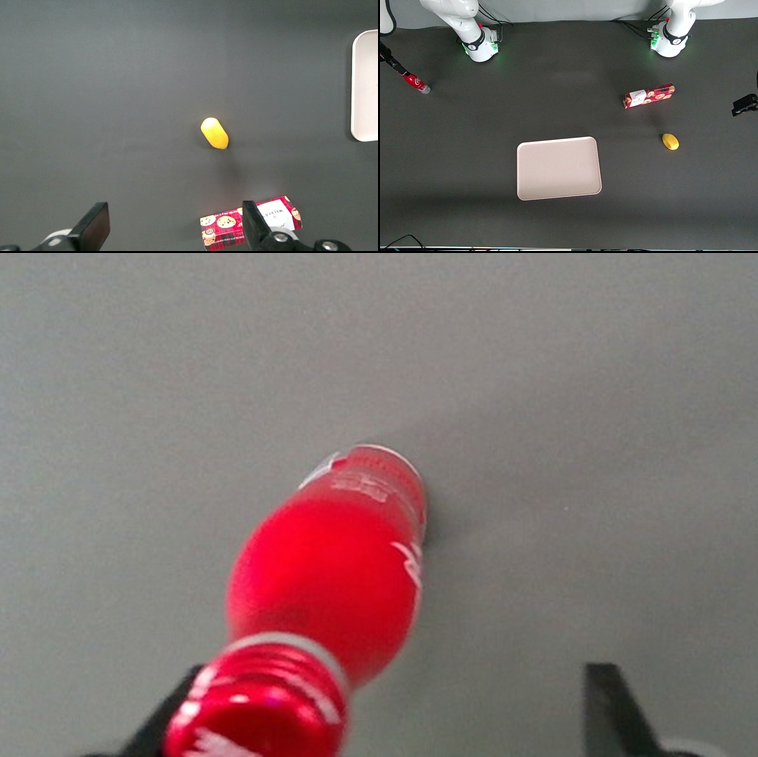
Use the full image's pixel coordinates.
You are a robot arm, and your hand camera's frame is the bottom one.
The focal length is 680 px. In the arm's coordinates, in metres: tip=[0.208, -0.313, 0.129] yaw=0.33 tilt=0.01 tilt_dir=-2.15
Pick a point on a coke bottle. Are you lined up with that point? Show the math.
Coke bottle: at (334, 587)
Spot straight below the gripper: (425, 525)
Error right in the image ~ -0.014 m
Error up in the image ~ 0.025 m, after correcting for the viewing angle (in raw pixels, the point is below the landing spot)
Image right, in the arm's axes = (cos(yaw), sin(yaw)) = (cos(0.33), sin(0.33)) = (0.946, 0.324)
Image up, in the arm's axes = (-sin(yaw), cos(yaw)) = (-0.324, 0.946)
Move = error right * image right + error up * image up = -0.014 * (0.946, 0.324) + 0.025 * (-0.324, 0.946) = (-0.021, 0.019) m
Target = tip + move = (0.208, -0.313) + (-0.021, 0.019) = (0.187, -0.294) m
Distance to move = sqrt((-0.021)**2 + 0.019**2) = 0.028 m
Lined up (within 0.02 m)? 0.028 >= 0.02, so no
